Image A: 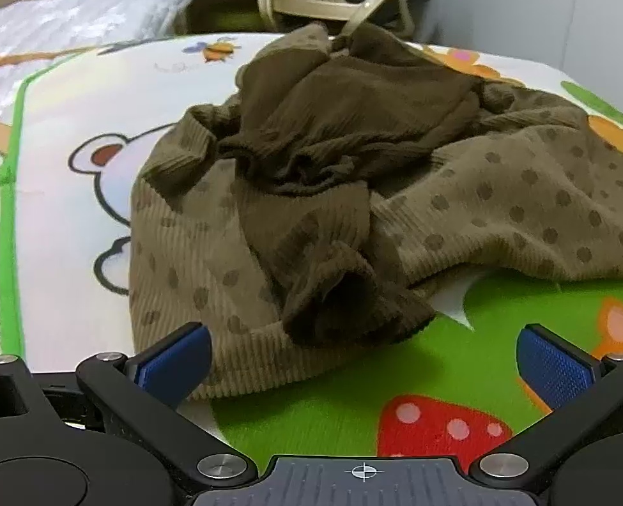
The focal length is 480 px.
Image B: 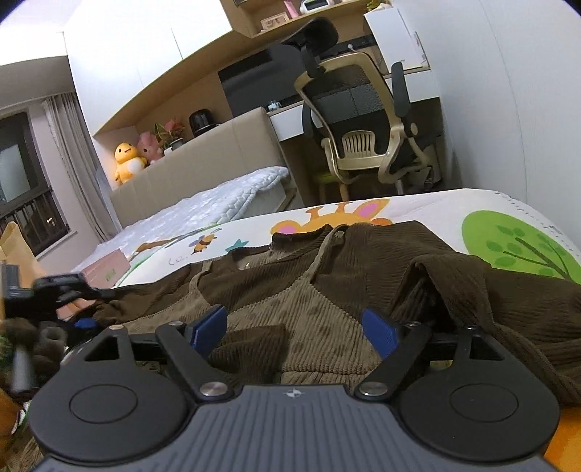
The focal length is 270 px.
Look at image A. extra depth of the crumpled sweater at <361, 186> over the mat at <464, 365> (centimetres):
4
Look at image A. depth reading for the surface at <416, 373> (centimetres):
21
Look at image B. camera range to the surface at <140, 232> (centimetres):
122
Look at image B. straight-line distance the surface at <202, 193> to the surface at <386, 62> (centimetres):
130
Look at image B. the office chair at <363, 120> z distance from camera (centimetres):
118
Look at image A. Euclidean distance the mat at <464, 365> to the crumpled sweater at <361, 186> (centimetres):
10
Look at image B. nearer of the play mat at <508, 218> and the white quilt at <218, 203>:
play mat
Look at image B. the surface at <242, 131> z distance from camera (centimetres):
137
